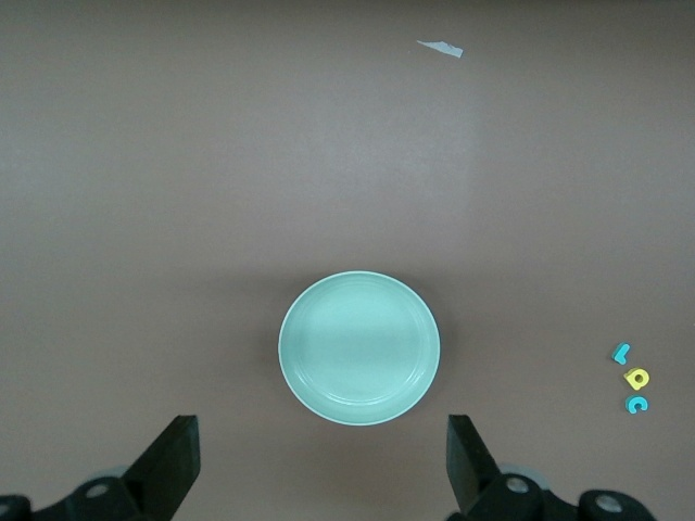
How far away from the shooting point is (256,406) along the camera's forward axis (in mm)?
553

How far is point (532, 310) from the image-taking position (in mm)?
531

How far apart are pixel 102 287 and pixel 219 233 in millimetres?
169

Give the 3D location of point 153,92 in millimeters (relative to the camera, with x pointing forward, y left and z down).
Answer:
(504, 238, -208)

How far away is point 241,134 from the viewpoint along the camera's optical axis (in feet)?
1.668

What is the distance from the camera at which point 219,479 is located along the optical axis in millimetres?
567

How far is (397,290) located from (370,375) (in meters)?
0.117

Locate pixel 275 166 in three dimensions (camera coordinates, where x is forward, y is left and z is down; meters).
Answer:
(0.513, 0.092, -0.120)

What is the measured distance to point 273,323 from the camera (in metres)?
0.539

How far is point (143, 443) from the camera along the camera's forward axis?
562mm

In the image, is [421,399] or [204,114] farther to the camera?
[421,399]

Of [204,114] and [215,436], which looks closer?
[204,114]

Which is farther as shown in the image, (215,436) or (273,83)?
(215,436)

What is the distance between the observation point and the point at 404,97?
0.500 m

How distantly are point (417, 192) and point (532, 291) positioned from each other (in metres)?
0.192

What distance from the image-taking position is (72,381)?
0.553 metres

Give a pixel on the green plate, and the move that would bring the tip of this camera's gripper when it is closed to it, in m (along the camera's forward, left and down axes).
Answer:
(358, 346), offset (0.372, -0.021, 0.041)

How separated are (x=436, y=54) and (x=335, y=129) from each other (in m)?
0.147
